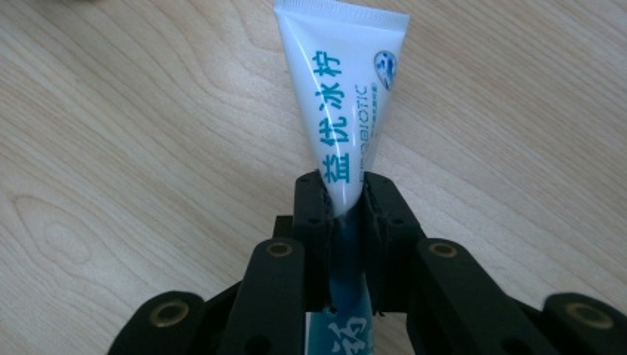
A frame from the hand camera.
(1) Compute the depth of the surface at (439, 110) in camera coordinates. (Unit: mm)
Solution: About 133 mm
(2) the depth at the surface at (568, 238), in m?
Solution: About 0.127 m
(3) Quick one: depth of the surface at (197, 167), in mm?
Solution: About 138 mm
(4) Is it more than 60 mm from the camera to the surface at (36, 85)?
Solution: Yep
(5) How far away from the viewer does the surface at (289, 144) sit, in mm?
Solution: About 136 mm
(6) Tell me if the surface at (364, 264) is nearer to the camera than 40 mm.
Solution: Nope
